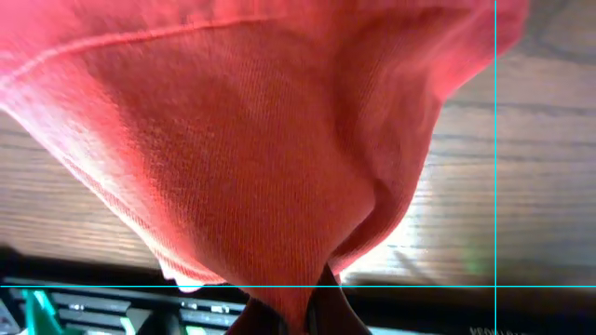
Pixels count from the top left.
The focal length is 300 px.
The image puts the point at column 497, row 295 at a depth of 19.7 cm.
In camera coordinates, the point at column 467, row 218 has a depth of 17.7 cm.
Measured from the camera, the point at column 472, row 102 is 15.0 cm away.
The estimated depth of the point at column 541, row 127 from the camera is 14.9 cm.
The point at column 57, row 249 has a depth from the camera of 26.1 cm.
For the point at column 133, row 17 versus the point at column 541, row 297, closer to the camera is the point at column 133, row 17.
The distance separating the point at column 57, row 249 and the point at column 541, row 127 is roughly 36.1 cm.
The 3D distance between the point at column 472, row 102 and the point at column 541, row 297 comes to 14.0 cm.
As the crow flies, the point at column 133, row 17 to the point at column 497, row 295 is 27.1 cm.
